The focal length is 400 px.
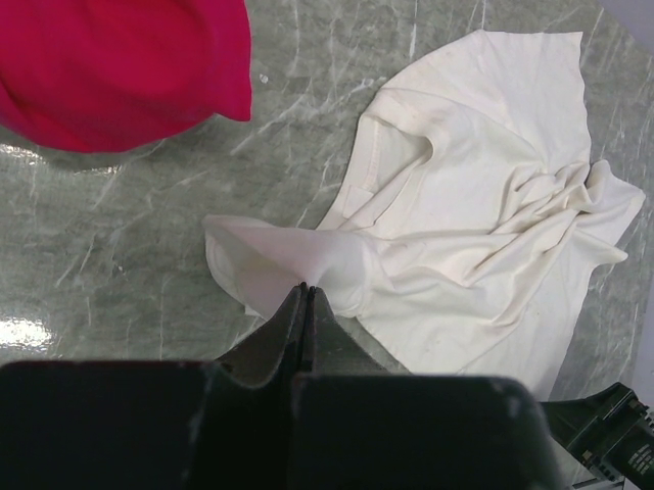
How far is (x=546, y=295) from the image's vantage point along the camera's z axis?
0.55 metres

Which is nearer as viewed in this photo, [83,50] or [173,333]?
[83,50]

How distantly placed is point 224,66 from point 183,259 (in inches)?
6.26

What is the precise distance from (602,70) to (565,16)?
0.370 ft

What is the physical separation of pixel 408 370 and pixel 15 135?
0.39 metres

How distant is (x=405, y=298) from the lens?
0.39 m

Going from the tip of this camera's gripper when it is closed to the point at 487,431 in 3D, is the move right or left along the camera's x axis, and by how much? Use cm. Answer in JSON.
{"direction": "right", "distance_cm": 1.8}

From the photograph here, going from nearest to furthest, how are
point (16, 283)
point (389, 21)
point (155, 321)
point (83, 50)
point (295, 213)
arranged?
point (83, 50), point (16, 283), point (155, 321), point (295, 213), point (389, 21)

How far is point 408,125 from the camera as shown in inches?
15.11

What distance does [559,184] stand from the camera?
53.1cm

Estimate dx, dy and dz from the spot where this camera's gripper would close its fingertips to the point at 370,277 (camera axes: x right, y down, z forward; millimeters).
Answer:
(45, 8, 204)

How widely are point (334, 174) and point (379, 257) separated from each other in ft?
0.28

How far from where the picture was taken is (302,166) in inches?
13.35

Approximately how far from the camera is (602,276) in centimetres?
62.1

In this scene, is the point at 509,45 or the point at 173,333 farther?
the point at 509,45

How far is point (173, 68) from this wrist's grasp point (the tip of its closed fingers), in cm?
11.3

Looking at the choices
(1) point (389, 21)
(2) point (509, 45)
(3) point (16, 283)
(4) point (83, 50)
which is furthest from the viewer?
(2) point (509, 45)

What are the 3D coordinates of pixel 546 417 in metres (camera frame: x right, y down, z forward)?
(0.282, 0.217, 0.506)

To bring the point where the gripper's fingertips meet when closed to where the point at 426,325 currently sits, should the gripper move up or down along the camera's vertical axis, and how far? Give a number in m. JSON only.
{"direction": "down", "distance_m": 0.066}

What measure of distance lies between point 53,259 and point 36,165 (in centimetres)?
6.0

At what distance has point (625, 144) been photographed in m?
0.62

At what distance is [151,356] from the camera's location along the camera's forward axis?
0.29 m

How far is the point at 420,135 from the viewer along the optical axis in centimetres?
37.7

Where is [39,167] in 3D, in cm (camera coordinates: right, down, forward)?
(-17.9, -5.0, 24.7)

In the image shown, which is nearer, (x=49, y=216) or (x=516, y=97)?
(x=49, y=216)

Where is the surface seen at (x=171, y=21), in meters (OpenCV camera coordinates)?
(-0.064, -0.093, 0.164)

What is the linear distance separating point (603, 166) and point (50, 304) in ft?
2.22
